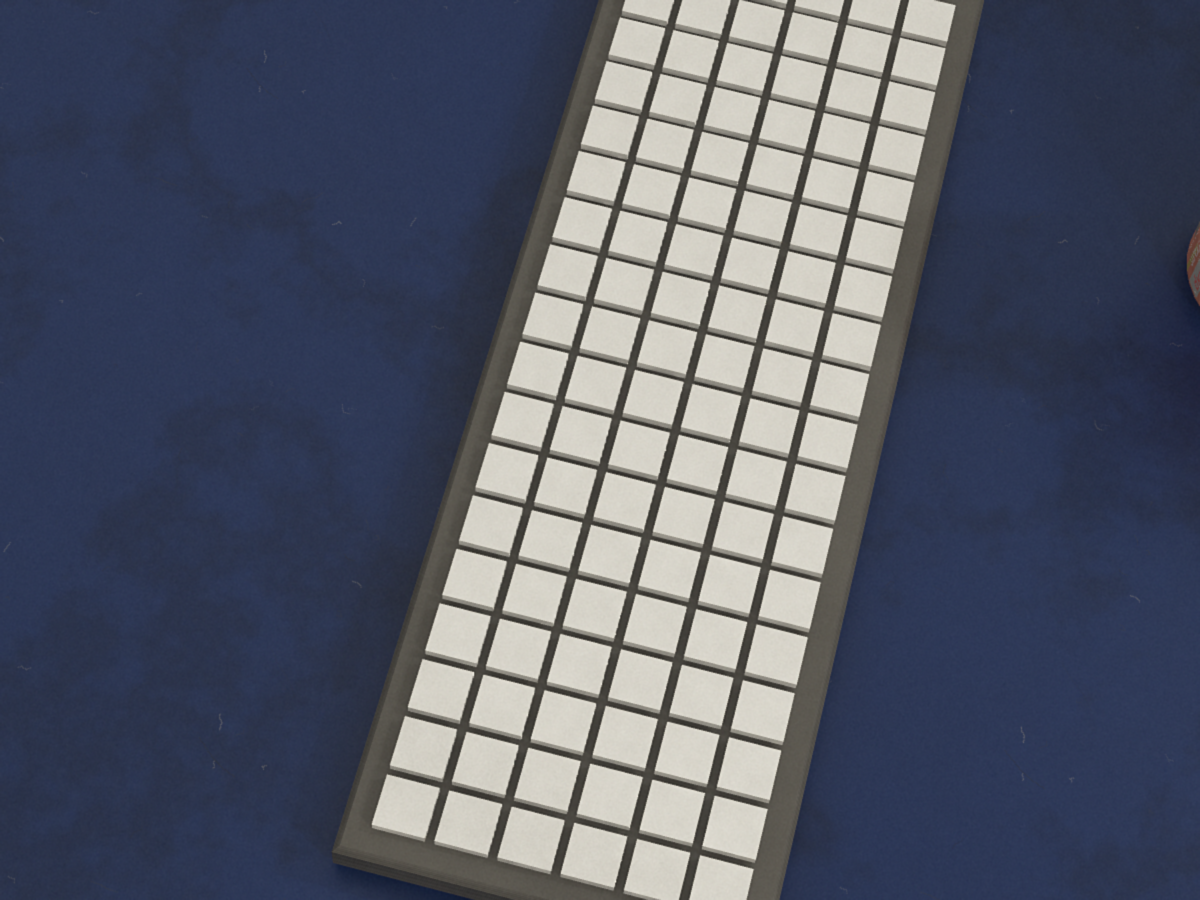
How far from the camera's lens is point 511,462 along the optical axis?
2.686 feet

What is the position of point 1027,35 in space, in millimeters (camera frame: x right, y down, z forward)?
(151, -147, 926)

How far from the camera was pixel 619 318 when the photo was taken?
0.84 m

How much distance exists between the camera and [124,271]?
0.86 m

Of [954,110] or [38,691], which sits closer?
[38,691]

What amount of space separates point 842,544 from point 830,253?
0.10m

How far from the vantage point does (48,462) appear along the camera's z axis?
829 millimetres

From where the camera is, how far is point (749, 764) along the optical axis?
0.78 metres

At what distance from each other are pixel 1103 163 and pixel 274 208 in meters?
0.28

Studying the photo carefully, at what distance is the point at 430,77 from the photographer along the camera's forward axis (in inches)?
35.59

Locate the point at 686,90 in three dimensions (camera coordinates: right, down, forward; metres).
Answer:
(0.029, -0.122, 0.887)

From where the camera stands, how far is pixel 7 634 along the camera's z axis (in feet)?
2.63

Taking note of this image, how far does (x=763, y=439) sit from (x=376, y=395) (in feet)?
0.41

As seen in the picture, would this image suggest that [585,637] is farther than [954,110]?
No

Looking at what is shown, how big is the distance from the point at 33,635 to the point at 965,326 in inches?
12.54

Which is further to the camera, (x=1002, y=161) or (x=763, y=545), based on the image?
(x=1002, y=161)

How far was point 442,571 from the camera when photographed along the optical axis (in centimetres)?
80.4

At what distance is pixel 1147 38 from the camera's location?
3.044ft

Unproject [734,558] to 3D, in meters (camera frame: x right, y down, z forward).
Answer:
(0.042, 0.034, 0.811)

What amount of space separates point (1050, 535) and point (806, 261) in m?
0.12

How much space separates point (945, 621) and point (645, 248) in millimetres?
156
